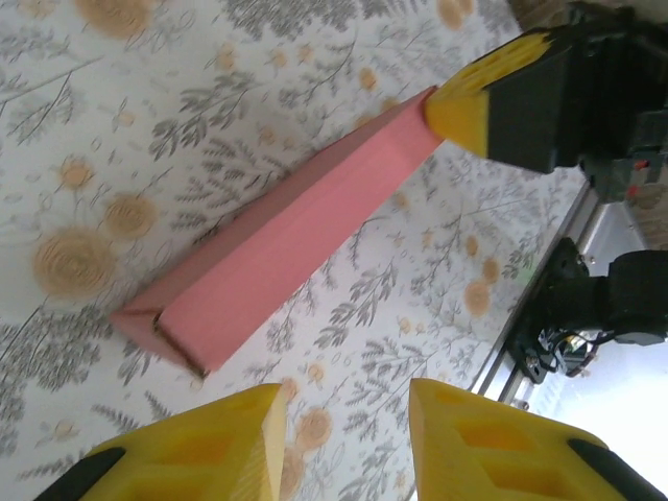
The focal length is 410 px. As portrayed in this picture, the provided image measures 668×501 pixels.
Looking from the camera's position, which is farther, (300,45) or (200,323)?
(300,45)

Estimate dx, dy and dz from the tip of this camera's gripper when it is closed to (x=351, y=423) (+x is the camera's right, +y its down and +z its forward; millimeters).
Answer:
(9, 104, 231)

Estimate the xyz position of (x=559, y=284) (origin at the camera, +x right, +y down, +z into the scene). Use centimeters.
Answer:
(26.3, 3.9, 47.8)

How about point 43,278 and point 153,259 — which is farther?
point 153,259

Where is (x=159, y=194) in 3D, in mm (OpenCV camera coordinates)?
(-118, -37, 267)

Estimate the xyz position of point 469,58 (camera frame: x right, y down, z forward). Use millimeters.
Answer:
(157, -229, 482)

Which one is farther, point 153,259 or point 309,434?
point 309,434

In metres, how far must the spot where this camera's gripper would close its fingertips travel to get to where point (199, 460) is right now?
0.034

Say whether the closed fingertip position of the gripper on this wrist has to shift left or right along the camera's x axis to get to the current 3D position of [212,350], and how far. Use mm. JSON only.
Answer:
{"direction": "left", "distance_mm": 47}

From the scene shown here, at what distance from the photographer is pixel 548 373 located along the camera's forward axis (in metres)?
0.483

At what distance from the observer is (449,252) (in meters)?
0.415

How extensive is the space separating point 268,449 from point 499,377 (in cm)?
41.4

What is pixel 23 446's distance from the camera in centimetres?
21.3

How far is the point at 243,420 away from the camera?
73mm

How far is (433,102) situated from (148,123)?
0.610 feet

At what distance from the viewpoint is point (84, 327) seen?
23.4 cm

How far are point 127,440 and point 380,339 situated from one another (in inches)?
11.72

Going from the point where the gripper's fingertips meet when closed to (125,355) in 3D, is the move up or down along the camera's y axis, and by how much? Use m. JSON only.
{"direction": "down", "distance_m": 0.029}

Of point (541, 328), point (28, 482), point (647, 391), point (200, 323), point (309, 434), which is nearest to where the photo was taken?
point (200, 323)

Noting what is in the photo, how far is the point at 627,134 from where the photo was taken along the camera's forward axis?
0.549 feet

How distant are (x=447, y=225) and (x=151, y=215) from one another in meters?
0.281

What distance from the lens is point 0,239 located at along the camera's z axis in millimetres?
219

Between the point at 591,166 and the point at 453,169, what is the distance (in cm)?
24.6

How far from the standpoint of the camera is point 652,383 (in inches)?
25.07

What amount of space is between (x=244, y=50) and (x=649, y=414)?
74.7 cm

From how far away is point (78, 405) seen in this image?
0.748 ft

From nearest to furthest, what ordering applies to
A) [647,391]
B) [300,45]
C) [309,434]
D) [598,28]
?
[598,28], [309,434], [300,45], [647,391]
